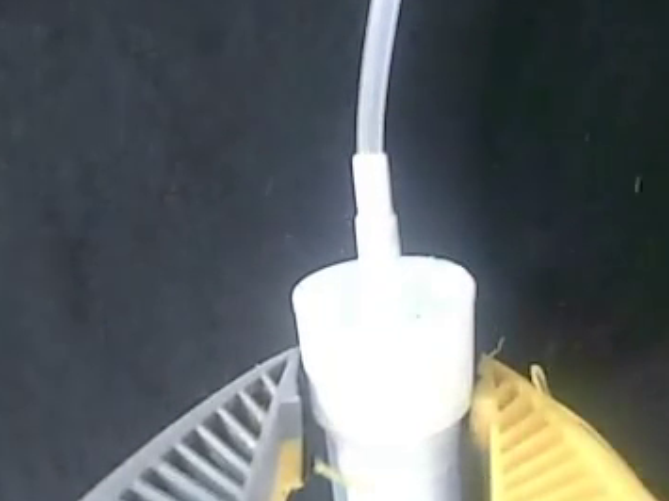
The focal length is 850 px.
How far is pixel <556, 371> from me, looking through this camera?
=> Approximately 5.0 inches
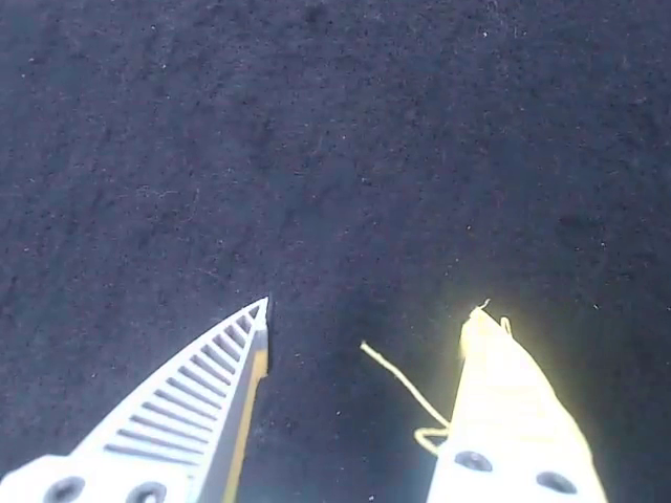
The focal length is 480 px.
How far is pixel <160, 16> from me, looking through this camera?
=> Approximately 7.6 inches
